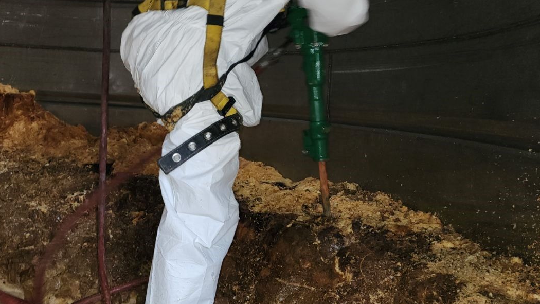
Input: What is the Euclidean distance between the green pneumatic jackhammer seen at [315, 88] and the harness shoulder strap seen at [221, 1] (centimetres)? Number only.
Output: 47
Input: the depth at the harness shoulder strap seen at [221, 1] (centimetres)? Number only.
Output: 213
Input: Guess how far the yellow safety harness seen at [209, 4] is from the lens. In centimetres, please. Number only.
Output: 214
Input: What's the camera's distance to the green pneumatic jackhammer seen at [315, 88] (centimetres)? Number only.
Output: 244
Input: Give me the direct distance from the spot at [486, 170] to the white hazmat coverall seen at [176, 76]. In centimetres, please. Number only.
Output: 104
